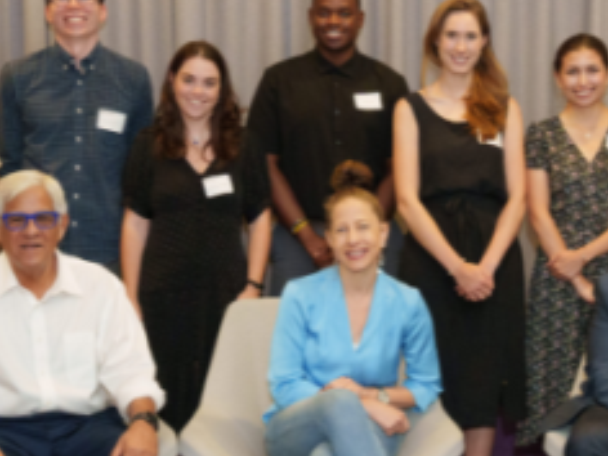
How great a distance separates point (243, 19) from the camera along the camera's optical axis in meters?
4.87

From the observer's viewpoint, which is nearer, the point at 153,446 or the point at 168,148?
the point at 153,446

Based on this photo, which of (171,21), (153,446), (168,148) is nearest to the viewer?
(153,446)

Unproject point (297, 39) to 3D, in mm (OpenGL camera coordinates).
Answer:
(-21, 773, -4927)

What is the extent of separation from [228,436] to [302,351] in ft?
1.08

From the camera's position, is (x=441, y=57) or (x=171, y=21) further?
(x=171, y=21)

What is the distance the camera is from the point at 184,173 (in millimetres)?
3970

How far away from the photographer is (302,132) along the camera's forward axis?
4298mm

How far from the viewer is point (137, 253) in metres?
4.05

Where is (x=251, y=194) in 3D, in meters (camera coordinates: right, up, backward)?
(-0.17, 0.11, -4.08)

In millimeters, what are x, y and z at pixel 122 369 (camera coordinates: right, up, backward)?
(-500, -395, -3361)

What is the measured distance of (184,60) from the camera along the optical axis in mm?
3945

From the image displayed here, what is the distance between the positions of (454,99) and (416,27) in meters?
0.92

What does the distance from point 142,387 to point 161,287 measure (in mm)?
694

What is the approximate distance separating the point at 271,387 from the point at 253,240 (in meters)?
0.77

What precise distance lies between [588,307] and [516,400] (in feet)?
1.40

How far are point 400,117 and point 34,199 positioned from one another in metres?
1.37

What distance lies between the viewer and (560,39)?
16.3ft

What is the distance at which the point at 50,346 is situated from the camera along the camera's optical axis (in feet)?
10.9

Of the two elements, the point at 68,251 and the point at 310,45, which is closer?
the point at 68,251

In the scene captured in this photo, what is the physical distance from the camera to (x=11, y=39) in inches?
192

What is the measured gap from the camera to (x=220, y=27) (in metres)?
4.90

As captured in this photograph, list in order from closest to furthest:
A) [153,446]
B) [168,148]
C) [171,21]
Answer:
[153,446], [168,148], [171,21]
